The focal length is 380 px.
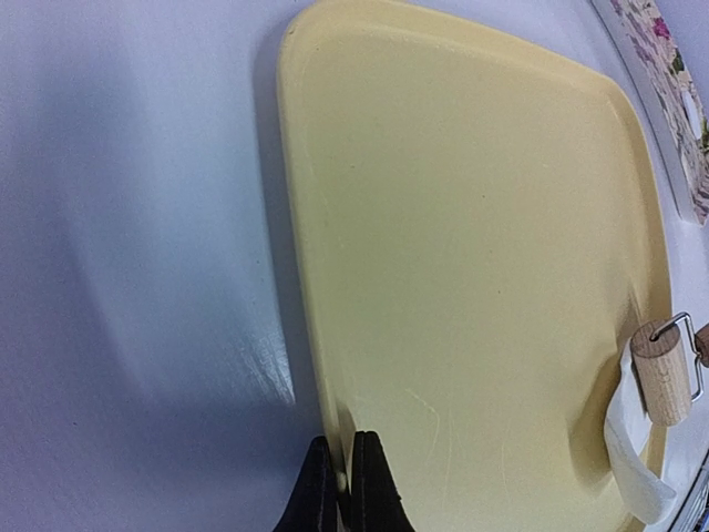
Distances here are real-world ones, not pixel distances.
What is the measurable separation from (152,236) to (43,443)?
6.5 cm

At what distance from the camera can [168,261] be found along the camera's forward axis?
88mm

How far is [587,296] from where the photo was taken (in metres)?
0.145

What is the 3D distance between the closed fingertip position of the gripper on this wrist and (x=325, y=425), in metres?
0.010

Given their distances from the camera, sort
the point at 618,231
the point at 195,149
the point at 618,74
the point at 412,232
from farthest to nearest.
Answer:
the point at 618,74, the point at 618,231, the point at 412,232, the point at 195,149

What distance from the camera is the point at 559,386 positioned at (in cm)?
13.3

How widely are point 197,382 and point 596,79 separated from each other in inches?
9.65

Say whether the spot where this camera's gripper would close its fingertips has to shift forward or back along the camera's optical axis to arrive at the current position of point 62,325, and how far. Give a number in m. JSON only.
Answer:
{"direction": "back", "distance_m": 0.018}

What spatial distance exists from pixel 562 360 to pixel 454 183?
8.7 centimetres

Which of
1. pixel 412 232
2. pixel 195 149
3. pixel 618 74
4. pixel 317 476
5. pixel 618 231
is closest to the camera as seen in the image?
pixel 317 476

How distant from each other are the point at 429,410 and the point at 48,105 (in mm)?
145

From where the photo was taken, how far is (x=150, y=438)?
0.081 m

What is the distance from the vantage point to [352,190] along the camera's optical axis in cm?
10.7

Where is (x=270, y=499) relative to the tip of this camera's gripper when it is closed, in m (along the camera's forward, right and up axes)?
(-0.003, -0.021, -0.016)

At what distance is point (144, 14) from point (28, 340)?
99 mm

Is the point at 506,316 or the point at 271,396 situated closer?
the point at 271,396

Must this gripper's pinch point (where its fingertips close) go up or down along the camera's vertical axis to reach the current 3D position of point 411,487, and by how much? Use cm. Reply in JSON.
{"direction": "down", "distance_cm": 2.2}

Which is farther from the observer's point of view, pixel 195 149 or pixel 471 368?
pixel 471 368

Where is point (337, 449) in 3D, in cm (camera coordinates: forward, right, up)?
(9.7, -0.2, -5.3)

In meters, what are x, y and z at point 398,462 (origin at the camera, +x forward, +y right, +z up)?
(0.104, 0.016, -0.063)

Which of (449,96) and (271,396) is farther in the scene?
(449,96)

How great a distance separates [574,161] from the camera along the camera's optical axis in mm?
150

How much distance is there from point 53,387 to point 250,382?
54 millimetres

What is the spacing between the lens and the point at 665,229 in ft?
0.674

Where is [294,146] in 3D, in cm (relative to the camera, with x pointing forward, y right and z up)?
(10.2, -1.4, 3.2)

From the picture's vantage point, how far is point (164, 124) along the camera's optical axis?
3.53 inches

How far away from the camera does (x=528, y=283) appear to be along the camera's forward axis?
0.428 feet
